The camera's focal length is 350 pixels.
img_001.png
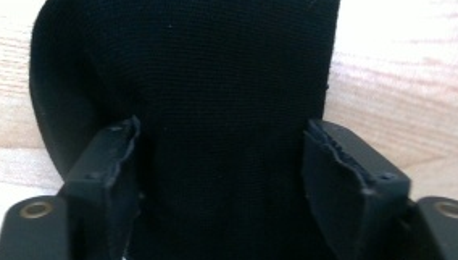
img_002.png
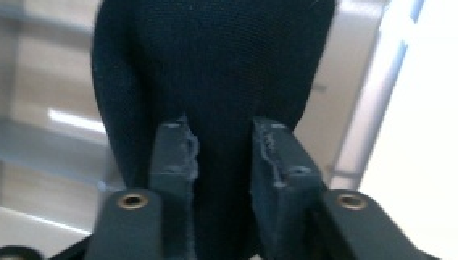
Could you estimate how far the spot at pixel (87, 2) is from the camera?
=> Roughly 16.8 centimeters.
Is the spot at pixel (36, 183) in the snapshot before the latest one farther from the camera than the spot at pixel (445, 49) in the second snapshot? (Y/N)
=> N.
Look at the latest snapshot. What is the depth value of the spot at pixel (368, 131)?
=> Roughly 18.0 centimeters.
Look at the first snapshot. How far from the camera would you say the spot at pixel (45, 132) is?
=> Roughly 8.9 centimeters.
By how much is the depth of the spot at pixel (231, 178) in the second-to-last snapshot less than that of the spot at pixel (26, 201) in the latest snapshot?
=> 9.8 centimeters.
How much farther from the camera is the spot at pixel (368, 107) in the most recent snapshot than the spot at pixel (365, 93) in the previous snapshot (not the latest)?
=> 6.3 centimeters.
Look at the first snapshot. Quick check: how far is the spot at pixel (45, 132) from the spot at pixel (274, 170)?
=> Roughly 6.2 centimeters.
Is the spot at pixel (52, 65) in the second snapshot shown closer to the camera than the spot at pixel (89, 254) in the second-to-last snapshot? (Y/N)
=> N.
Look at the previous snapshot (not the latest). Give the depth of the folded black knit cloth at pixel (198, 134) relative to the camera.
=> Roughly 8.9 centimeters.
